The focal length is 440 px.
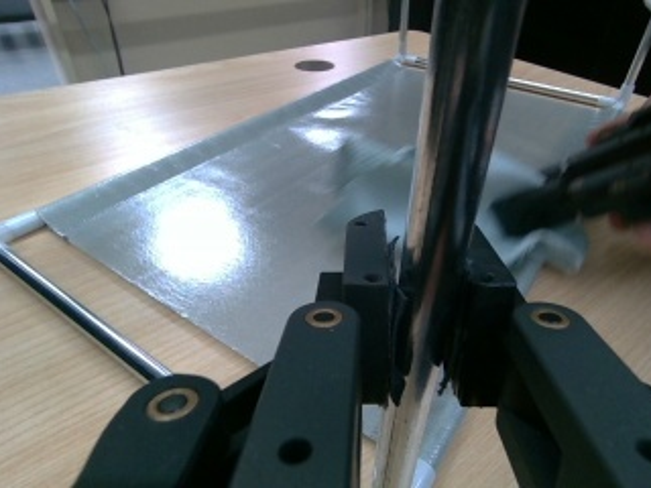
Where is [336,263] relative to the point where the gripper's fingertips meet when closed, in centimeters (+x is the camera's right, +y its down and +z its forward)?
(-1.3, 0.9, 14.0)

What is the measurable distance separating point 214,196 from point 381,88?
260mm

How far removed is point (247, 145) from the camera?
1.226ft

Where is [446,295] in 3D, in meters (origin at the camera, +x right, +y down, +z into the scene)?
(0.022, 0.009, 0.078)

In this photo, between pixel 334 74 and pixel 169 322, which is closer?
pixel 169 322

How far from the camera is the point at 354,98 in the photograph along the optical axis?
46.0 centimetres

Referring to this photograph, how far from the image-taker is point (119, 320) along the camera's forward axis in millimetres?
222

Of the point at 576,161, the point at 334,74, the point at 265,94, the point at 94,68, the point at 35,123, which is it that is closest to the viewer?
the point at 576,161

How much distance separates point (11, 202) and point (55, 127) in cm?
12.6

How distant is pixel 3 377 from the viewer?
0.198m

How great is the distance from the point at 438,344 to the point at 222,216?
228 millimetres

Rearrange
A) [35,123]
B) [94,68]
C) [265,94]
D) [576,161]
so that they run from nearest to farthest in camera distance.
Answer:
[576,161] → [35,123] → [265,94] → [94,68]

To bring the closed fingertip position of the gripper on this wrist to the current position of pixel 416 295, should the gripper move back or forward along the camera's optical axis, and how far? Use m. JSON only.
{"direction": "back", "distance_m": 0.031}

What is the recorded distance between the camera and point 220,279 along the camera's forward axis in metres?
0.243

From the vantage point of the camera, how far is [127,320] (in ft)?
0.728

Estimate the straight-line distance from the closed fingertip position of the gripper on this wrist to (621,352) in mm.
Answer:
152

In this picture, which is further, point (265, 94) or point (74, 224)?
point (265, 94)

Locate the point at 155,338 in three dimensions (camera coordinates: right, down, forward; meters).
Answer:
(-0.078, 0.044, 0.212)

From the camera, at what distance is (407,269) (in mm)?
80

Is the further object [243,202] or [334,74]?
[334,74]

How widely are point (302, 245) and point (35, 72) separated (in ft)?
10.174

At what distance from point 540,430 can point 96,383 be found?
0.603ft

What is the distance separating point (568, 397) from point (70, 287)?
0.249m

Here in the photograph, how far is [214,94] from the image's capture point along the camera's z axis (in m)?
0.470

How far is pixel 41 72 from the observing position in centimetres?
269.4

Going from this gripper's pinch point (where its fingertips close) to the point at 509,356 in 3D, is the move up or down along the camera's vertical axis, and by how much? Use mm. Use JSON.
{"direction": "down", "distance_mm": 18}

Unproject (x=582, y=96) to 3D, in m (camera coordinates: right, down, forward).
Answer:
(0.278, -0.159, 0.451)
